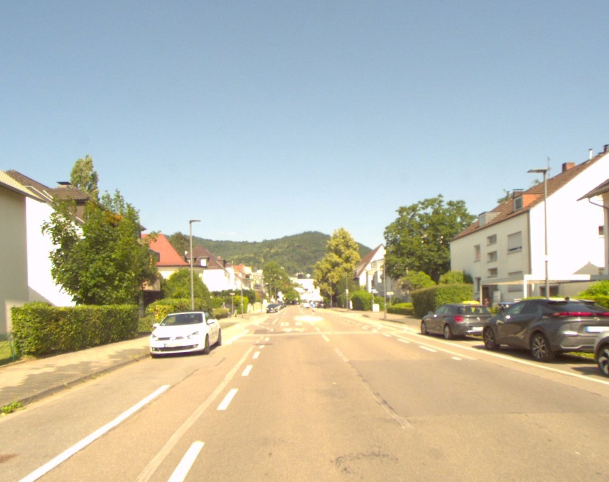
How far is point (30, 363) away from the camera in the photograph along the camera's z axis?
447 inches

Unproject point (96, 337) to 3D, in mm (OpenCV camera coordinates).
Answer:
(-7551, 3533, 15059)

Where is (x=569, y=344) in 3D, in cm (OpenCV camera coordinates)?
(583, 233, 949)

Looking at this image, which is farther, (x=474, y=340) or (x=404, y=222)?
(x=404, y=222)

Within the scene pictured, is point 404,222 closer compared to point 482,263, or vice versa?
point 482,263

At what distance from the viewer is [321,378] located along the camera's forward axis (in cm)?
794

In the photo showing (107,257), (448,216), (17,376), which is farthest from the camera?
(448,216)

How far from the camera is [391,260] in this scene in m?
59.7

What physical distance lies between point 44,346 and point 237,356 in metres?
5.58

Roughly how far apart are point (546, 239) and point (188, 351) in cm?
2760

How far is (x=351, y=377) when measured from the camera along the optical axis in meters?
8.09

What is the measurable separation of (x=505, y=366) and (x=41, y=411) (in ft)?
30.0

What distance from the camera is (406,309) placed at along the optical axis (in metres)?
41.6

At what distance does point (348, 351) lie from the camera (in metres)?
12.2

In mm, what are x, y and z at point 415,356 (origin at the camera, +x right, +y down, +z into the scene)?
(2885, 3032, 11026)

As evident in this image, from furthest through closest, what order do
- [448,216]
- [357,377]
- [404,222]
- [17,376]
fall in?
[404,222] → [448,216] → [17,376] → [357,377]

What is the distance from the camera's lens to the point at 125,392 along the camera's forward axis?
809 cm

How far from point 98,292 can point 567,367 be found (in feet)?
52.8

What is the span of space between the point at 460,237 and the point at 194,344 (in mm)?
36650

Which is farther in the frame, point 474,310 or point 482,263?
point 482,263

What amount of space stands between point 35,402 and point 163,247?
5929 cm

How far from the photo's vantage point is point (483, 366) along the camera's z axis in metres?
9.18

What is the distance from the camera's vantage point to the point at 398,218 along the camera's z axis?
62.2 m
